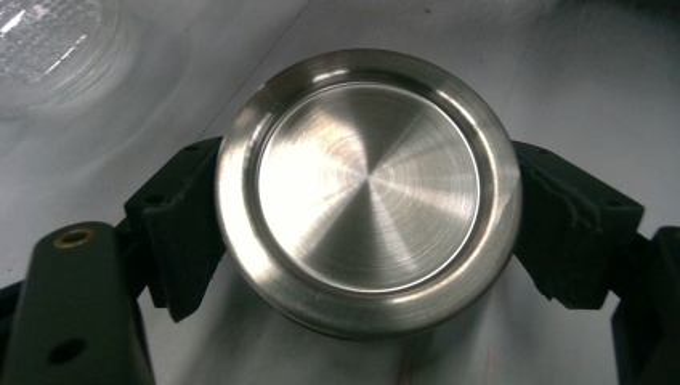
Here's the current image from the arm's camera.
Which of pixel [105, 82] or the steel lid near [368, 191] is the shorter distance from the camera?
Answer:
Should be the steel lid near [368, 191].
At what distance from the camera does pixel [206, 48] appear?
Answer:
Estimated at 14.1 cm.
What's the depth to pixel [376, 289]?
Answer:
Its depth is about 7.4 cm.
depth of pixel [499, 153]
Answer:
Close to 8.2 cm.
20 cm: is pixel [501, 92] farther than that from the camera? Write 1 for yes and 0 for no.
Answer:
0
